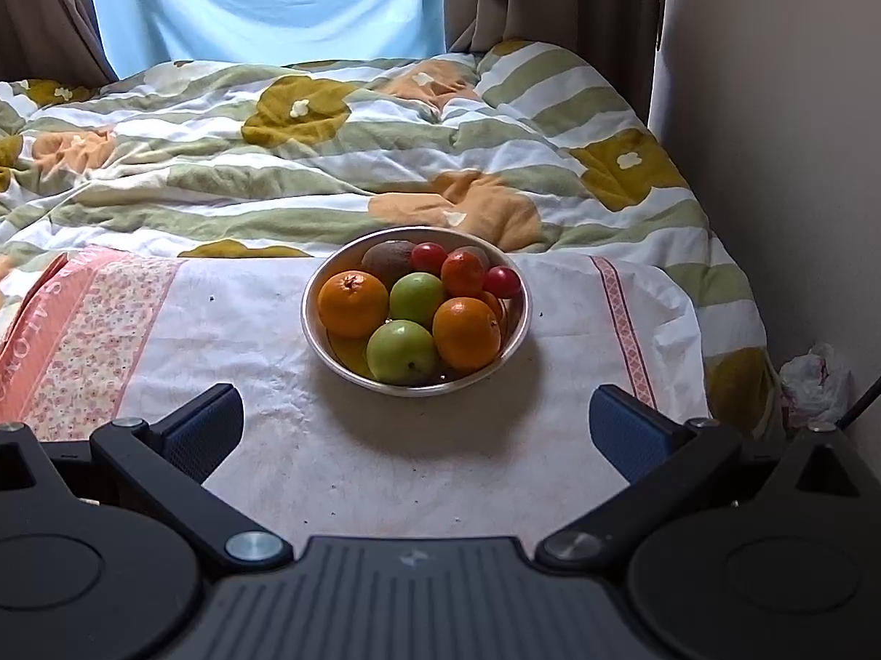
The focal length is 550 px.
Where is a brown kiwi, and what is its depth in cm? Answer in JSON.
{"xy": [390, 258], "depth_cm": 49.9}
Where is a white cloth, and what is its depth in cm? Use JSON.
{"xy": [259, 396], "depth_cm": 43.8}
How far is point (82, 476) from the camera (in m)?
0.077
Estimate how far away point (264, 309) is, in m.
0.516
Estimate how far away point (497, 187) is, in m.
0.930
